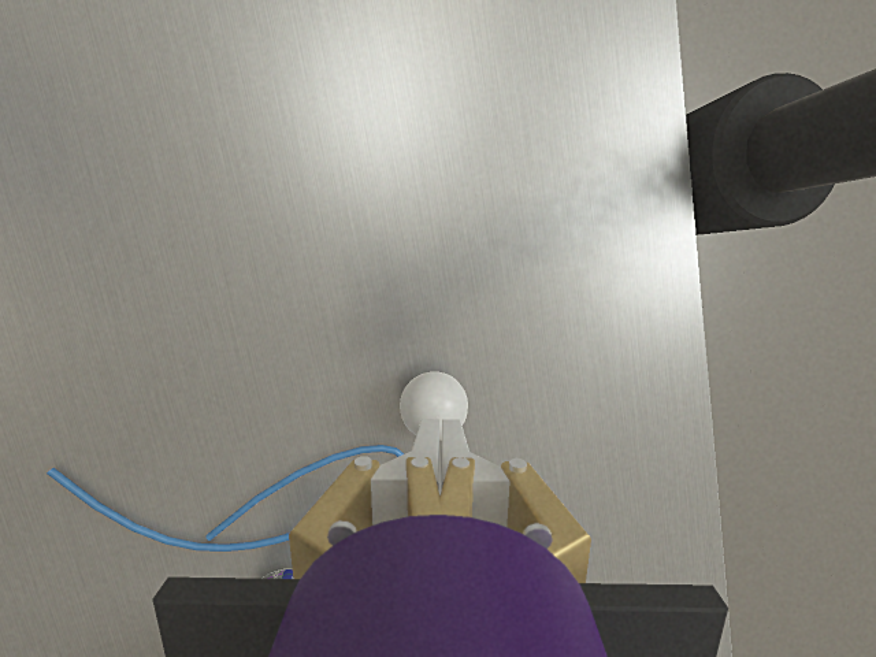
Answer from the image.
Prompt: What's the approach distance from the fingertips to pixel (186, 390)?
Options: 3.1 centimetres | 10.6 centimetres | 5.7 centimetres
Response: 10.6 centimetres

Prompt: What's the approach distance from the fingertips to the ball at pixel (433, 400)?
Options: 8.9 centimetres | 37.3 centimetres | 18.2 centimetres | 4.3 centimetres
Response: 8.9 centimetres

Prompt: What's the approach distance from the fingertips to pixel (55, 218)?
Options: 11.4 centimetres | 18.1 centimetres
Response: 11.4 centimetres

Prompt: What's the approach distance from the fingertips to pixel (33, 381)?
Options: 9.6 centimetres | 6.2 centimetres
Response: 9.6 centimetres

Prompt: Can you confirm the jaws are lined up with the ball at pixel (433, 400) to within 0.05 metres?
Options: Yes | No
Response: Yes

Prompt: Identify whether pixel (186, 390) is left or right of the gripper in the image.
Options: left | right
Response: left

